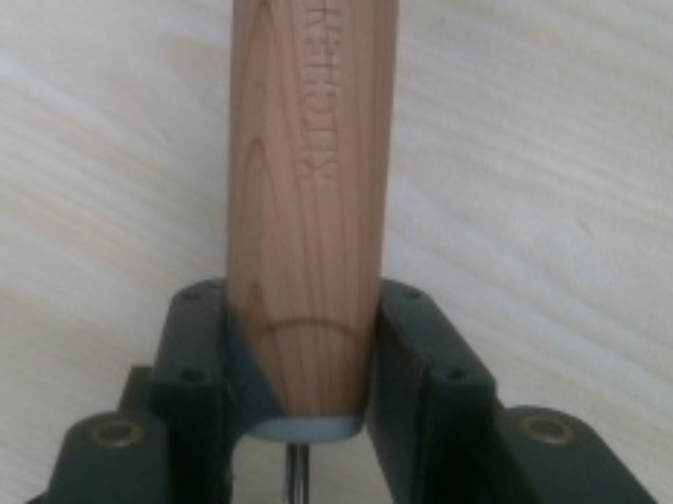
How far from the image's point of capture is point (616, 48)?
5.88 inches

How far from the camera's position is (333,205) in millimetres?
87

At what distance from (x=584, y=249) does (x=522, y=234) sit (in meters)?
0.01

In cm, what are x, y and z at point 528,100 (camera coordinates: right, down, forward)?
(4.1, -3.3, 14.7)

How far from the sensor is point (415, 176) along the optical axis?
14.5 cm

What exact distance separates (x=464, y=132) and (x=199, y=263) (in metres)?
0.07

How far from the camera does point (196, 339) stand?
81mm

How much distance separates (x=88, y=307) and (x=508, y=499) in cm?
10.4

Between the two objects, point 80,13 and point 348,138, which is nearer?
point 348,138

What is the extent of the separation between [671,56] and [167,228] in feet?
0.38

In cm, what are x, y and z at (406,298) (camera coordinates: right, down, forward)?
(1.0, 0.7, 9.6)

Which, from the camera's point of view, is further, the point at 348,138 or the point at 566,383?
the point at 566,383

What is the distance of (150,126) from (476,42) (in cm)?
7.5

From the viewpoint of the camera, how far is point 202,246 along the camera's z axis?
0.463 ft

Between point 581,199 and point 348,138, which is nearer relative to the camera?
point 348,138

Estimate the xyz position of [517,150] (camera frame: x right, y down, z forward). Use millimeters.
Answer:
(38, -22, 147)

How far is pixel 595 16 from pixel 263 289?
0.11 m

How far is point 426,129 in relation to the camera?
14.6 cm

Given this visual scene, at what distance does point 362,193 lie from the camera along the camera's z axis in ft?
0.29

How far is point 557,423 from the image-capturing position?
7.5cm

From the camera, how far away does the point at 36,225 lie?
139 mm
